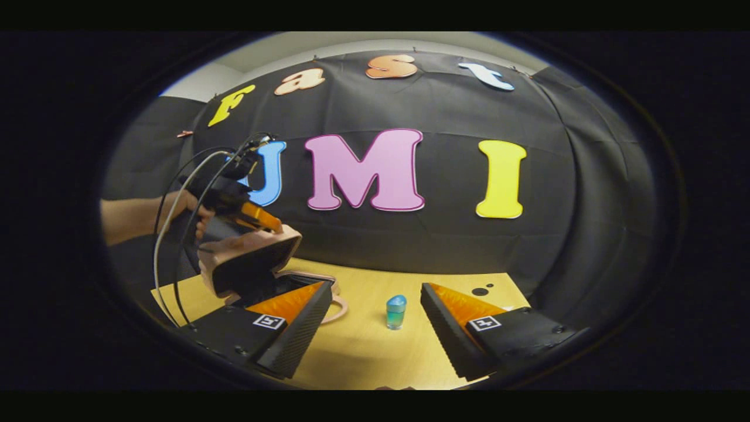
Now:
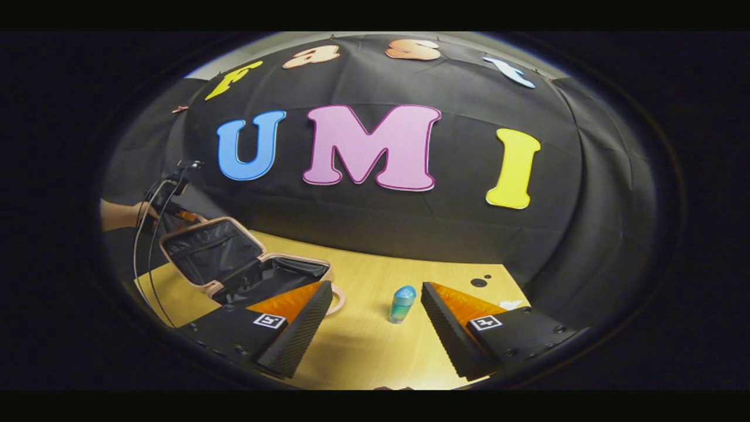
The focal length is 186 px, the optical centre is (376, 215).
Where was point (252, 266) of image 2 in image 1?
[266, 281]
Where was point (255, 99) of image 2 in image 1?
[255, 128]
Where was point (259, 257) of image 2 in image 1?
[273, 272]
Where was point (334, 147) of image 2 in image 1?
[331, 176]
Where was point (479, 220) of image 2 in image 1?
[473, 233]
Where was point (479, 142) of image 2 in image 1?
[463, 157]
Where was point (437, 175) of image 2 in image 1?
[426, 194]
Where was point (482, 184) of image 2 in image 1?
[471, 198]
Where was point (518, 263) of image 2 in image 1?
[522, 270]
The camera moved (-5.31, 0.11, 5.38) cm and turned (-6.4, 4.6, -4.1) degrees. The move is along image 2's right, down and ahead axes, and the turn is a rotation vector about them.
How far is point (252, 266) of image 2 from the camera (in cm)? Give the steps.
Match in image 1: (266, 281)
Lens distortion: too large to triangulate
Depth ≈ 43.1 cm
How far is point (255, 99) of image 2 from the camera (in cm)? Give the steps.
Match in image 1: (255, 128)
Lens distortion: too large to triangulate
Depth ≈ 42.0 cm
